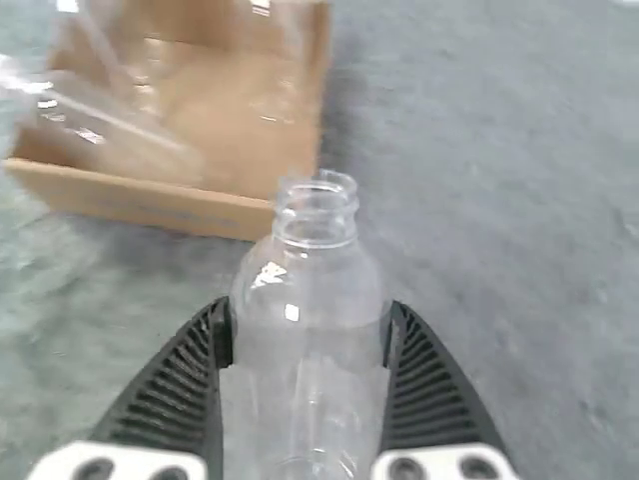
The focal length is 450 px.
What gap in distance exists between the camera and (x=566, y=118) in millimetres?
316

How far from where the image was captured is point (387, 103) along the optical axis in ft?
1.041

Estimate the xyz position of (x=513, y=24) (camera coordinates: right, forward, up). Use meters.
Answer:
(0.151, 0.347, 0.162)

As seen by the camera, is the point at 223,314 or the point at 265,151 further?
the point at 265,151

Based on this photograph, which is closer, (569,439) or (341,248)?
(341,248)

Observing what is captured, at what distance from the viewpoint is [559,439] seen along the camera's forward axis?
23.9 cm

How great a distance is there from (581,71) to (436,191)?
0.154m

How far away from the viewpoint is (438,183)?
0.294 m

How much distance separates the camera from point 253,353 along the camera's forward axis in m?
0.129

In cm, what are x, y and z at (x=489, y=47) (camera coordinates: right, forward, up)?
(12.9, 33.8, 14.1)

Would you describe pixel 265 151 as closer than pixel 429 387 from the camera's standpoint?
No

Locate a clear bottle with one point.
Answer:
(311, 301)

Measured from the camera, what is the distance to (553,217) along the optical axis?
11.30 inches

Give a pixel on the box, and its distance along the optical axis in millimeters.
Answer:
[151,200], 245 millimeters

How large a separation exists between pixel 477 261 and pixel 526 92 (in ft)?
0.450

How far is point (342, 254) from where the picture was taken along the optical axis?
5.01 inches

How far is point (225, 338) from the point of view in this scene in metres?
0.124

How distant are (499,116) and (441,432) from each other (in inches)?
10.99

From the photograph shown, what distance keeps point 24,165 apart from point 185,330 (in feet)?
0.559
